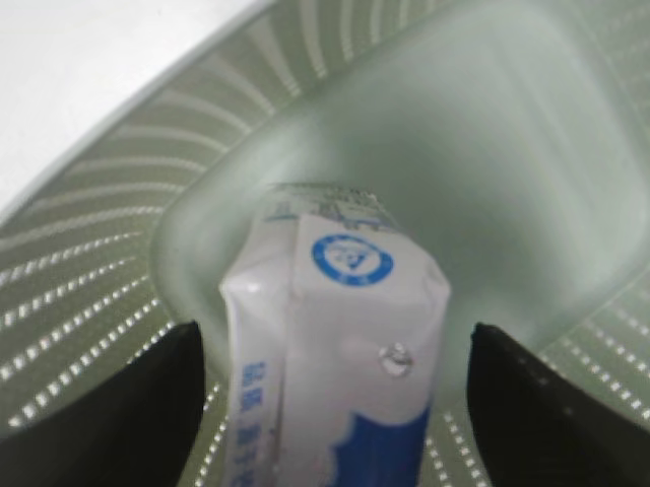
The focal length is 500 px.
Q: Guess how far point (628, 337) is from the lens.
A: It's about 18.3cm away.
Q: Need depth of point (193, 162) from the camera.
A: Somewhere near 16.0cm.
Q: Range to point (315, 273)?
A: About 8.4cm from the camera.
Q: distance from camera to point (593, 61)?
A: 17.9cm.
Q: Depth estimate for point (610, 433), please.
A: Roughly 7.4cm from the viewpoint.
Q: Could you estimate how far point (67, 86) is from the camera?
A: 17.7cm, roughly.
